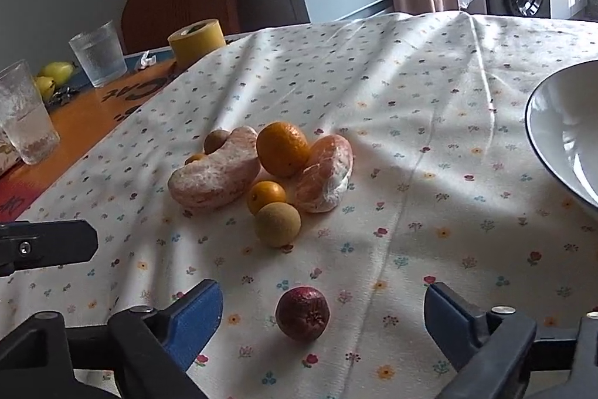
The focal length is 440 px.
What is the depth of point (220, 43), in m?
0.60
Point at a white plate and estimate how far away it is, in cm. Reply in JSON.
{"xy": [591, 117], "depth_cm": 26.6}
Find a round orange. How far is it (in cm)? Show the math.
Position in the image: (281, 144)
Edge pixels: (272, 124), (294, 175)
Span in the image = √((294 - 272)² + (175 - 124)²) = 56 px
Physical span ≈ 3.9 cm
Distance = focal length × physical span / span in the image = 440 × 3.9 / 56 = 30.6 cm
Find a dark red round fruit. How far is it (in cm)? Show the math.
Position in the image: (301, 313)
Edge pixels: (278, 303), (327, 323)
Span in the image = √((327 - 278)² + (323 - 303)²) = 53 px
Physical span ≈ 2.5 cm
Distance = focal length × physical span / span in the image = 440 × 2.5 / 53 = 20.8 cm
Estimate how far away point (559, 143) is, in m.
0.24
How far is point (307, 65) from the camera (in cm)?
48.3
